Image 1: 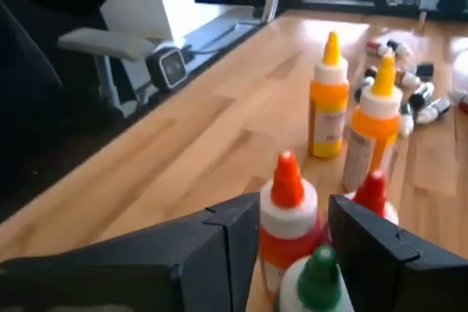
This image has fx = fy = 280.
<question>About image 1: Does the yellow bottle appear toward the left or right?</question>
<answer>right</answer>
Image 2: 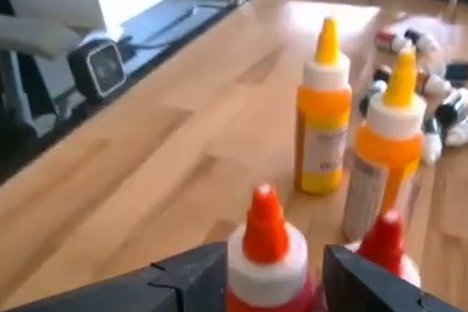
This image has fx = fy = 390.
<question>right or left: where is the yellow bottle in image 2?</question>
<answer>right</answer>
